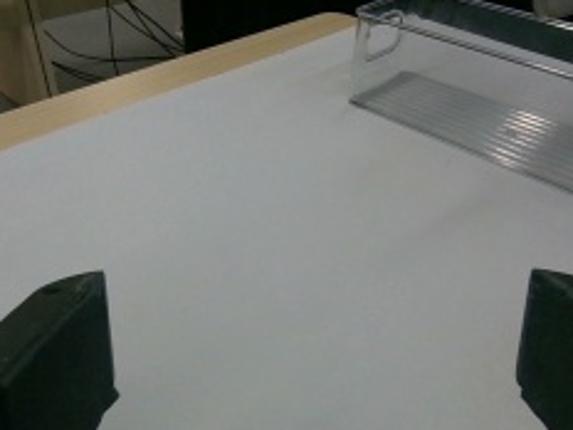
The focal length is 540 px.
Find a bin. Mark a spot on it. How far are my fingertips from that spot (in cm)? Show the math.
Where the fingertips would meet: pixel (319, 297), depth ≈ 11.4 cm
Bin: pixel (569, 95), depth ≈ 36.2 cm
Ahead = object depth - fingertip depth = 36.2 - 11.4 = 24.8 cm
Right of the fingertips ≈ 19.2 cm
Down from the fingertips ≈ -12.1 cm
Total distance = sqrt(ahead^2 + right^2 + down^2) = sqrt(24.8^2 + 19.2^2 + (-12.1)^2) = 33.6 cm
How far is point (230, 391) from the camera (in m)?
0.23
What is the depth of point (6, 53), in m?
1.70
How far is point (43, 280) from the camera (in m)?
0.28
